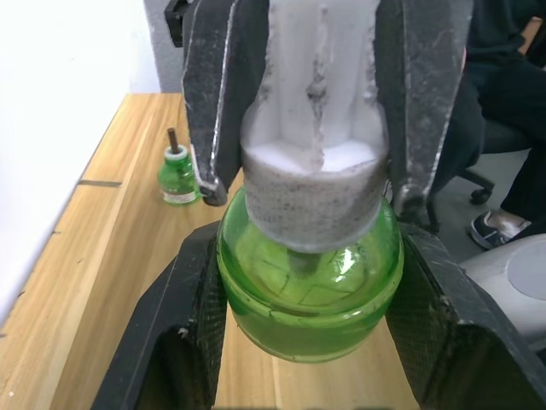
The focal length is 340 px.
Query: Am I right that the surface at 260,285 is closer to the camera than the surface at 530,134, or not? Answer in JSON.
Result: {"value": true}
Query: Estimate the camera's range to the surface at 250,333. In meters, please. Answer in JSON.
Result: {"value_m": 0.075}
Query: How much farther than the surface at 62,329 is the surface at 113,120 from the camera? In meters, please. Answer in JSON.
Result: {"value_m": 0.204}
Query: Taking depth into account, what's the distance between the surface at 250,333 and the surface at 268,389? In meters, please. Answer in JSON.
Result: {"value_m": 0.169}
Query: So how far away from us is the surface at 268,389 in this picture? In meters, please. Answer in JSON.
Result: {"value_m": 0.217}
Query: Could you estimate how far the surface at 321,175 is from the camera? In meters, please. Answer in JSON.
Result: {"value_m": 0.050}
